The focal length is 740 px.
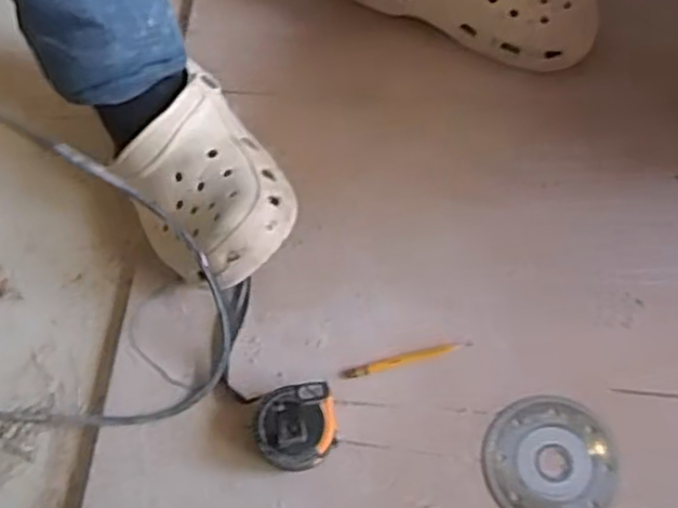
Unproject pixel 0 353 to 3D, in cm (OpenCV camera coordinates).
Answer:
(-28.0, 8.3, 62.0)

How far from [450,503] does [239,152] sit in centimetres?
31.0

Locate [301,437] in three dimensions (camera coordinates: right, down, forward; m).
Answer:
(-0.027, 0.130, 0.525)

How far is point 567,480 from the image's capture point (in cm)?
53.0

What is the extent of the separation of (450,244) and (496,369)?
4.67 inches

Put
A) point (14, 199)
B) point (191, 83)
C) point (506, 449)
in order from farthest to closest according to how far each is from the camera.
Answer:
1. point (14, 199)
2. point (191, 83)
3. point (506, 449)

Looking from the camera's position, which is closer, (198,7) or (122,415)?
(122,415)

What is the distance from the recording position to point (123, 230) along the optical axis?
0.66 m

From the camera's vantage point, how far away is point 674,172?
64.5cm

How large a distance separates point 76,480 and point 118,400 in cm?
6.6

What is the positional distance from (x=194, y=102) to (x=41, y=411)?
10.86 inches

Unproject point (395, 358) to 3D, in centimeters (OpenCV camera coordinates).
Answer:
(4.4, 8.1, 57.5)

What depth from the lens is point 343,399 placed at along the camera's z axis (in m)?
0.57

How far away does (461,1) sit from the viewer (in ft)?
2.21

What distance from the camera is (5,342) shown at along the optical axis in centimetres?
62.4

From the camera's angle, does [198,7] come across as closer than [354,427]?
No

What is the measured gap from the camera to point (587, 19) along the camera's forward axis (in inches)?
26.08

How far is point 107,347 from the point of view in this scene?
61.1cm

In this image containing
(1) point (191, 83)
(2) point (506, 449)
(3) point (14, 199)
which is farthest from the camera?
(3) point (14, 199)

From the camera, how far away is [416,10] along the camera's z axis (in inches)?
27.26

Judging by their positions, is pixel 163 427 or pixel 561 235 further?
pixel 561 235

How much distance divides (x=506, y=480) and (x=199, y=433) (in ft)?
0.76

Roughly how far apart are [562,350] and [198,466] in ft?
0.96
